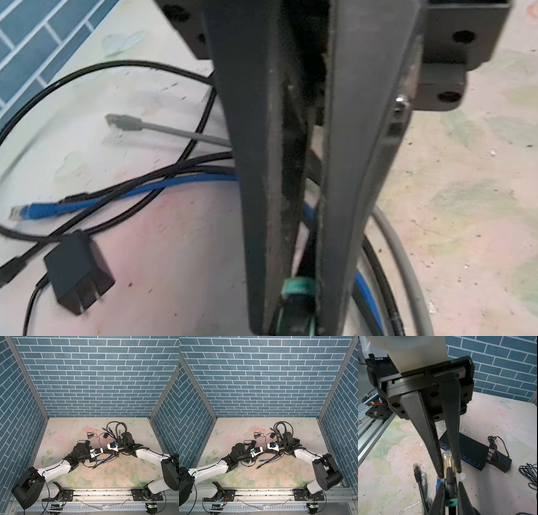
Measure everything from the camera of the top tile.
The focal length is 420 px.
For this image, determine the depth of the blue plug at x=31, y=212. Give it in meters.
Approximately 0.406 meters.

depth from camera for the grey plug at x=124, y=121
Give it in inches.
18.1 inches.

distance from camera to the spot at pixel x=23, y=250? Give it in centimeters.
The camera is 40.8 centimeters from the spot at pixel x=23, y=250.

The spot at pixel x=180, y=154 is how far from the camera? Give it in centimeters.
Roughly 41.3 centimeters.

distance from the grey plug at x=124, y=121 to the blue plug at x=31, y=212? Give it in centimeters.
The distance is about 11.8 centimeters.

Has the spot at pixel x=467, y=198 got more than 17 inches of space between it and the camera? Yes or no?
No.

